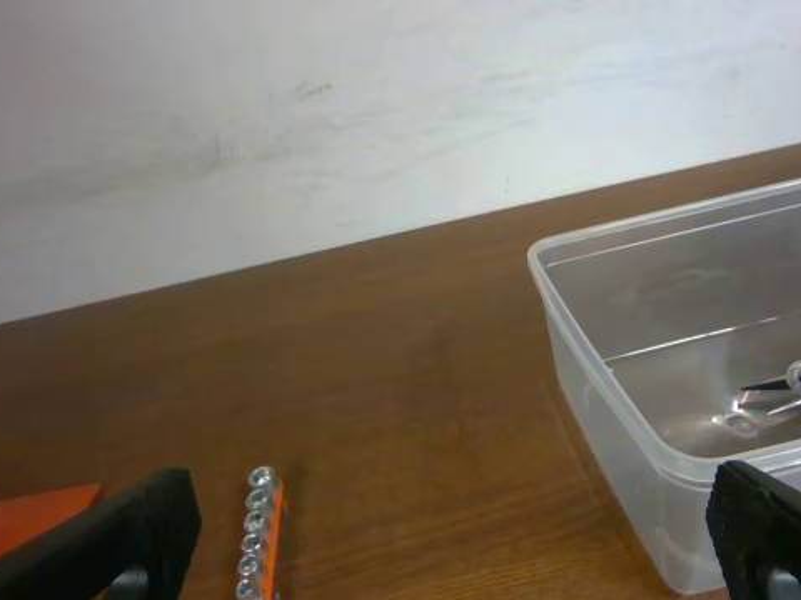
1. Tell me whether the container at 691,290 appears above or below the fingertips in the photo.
above
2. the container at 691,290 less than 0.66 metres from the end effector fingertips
yes
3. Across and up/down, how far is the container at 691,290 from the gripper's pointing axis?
right: 0.154 metres / down: 0.078 metres
